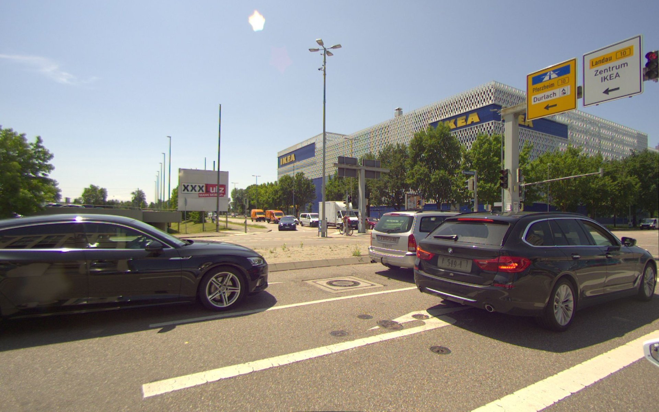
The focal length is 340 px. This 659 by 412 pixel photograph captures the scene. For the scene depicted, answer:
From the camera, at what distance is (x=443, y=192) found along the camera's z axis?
210 ft

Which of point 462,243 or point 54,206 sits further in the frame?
point 54,206

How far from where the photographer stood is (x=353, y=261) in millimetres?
9465

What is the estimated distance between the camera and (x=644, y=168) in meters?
69.6

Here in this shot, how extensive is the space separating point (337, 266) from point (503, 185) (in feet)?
31.1

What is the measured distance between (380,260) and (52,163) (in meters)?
29.0

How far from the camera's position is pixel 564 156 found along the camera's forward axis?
57.9 metres

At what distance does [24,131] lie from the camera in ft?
81.9

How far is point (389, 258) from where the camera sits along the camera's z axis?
24.5 ft

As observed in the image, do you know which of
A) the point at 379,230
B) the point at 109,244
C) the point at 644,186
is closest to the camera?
the point at 109,244

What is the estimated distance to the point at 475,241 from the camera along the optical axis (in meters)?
4.19

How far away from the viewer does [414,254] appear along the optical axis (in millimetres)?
5026

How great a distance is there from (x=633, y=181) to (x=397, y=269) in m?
87.7

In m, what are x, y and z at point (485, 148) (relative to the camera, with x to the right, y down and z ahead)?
(24.95, -9.41, 55.09)

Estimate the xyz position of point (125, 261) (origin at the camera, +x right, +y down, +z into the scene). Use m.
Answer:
(-2.70, 0.67, 4.42)

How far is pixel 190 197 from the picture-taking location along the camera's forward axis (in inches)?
1393

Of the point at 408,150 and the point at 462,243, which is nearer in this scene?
the point at 462,243

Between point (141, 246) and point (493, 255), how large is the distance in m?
4.38

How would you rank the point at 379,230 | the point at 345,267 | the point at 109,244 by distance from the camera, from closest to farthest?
1. the point at 109,244
2. the point at 379,230
3. the point at 345,267

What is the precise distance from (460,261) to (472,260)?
0.15 m

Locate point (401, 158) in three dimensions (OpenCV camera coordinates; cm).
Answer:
(1601, -1095, 7775)

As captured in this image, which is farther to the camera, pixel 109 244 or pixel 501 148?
pixel 501 148

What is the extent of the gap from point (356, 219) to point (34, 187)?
2497 centimetres
